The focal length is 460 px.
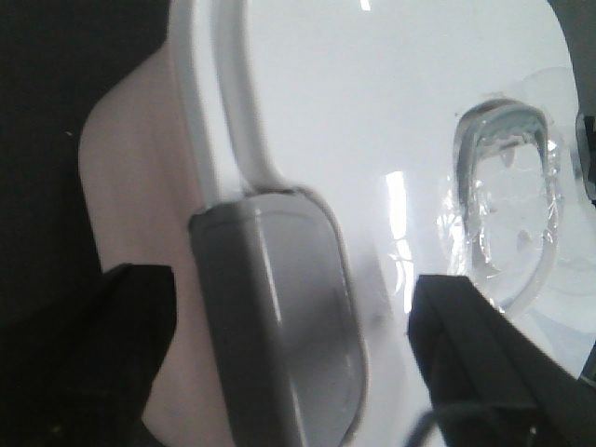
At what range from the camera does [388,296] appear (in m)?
0.14

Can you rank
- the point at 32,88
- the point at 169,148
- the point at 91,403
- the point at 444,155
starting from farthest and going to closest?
the point at 32,88 → the point at 444,155 → the point at 169,148 → the point at 91,403

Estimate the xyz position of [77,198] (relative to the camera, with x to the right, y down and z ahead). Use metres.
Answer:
(-0.106, -0.002, 0.235)

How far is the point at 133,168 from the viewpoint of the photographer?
0.17 metres

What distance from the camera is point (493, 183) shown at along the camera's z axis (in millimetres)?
202

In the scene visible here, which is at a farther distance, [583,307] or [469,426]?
[583,307]

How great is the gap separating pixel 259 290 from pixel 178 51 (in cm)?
6.0

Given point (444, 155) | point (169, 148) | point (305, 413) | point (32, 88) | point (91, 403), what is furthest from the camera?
point (32, 88)

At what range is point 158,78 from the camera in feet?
0.46

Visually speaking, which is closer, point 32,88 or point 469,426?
point 469,426

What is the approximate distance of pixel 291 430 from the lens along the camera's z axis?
0.350ft

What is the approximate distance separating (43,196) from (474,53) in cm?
21.1

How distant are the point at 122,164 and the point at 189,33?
3.36 inches

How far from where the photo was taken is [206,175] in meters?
0.11

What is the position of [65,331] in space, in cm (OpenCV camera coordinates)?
(-4.1, 2.4, 8.6)

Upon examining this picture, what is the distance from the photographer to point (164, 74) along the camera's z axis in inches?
5.18

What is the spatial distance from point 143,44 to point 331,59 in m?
0.17

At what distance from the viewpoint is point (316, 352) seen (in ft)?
0.37

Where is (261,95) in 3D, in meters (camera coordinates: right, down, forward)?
(-0.006, -0.026, 0.112)

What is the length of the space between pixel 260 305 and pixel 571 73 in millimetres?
293

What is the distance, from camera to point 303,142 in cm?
12.0

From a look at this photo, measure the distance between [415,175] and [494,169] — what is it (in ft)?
0.21

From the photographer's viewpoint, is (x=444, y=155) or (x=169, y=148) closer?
(x=169, y=148)
